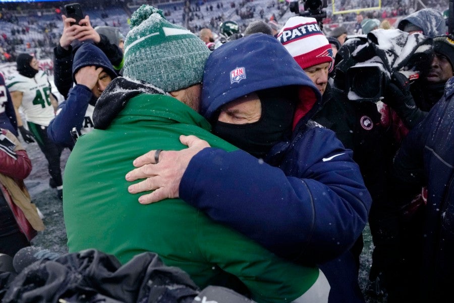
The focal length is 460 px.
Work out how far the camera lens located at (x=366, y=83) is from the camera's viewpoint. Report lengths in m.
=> About 2.14 m.
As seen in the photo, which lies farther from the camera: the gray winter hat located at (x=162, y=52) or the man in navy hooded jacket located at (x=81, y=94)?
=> The man in navy hooded jacket.
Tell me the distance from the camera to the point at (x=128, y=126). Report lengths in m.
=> About 1.30 m.
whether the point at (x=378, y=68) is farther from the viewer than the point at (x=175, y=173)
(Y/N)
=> Y.
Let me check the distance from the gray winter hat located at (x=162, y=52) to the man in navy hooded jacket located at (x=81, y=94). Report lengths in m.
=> About 1.04 m.
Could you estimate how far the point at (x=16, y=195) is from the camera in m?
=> About 2.74 m.
